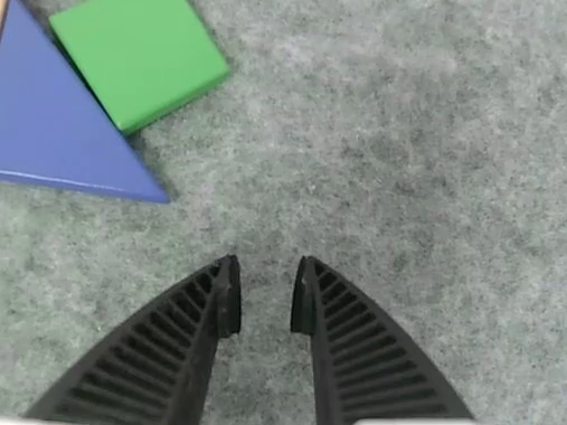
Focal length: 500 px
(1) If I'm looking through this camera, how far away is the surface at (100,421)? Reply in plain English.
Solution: The depth is 79 mm.
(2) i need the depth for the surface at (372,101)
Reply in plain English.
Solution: Close to 160 mm.
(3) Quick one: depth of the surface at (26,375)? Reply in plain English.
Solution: Approximately 131 mm.
